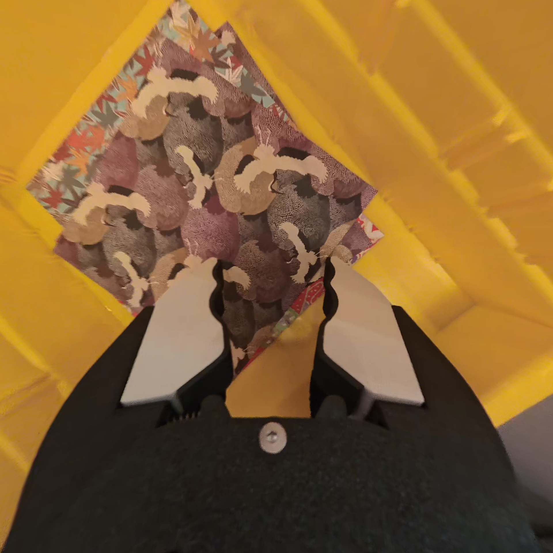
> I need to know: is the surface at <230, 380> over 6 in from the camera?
No.
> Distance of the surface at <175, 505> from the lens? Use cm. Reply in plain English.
The surface at <175, 505> sits 4.0 cm from the camera.
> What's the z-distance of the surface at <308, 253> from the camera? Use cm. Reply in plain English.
The camera is separated from the surface at <308, 253> by 14.4 cm.
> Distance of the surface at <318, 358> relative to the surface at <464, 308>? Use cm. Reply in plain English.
Measured point to point, the surface at <464, 308> and the surface at <318, 358> are 12.1 cm apart.
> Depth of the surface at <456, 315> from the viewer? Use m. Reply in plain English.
The distance from the camera to the surface at <456, 315> is 0.142 m.
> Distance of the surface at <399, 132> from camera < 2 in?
No.
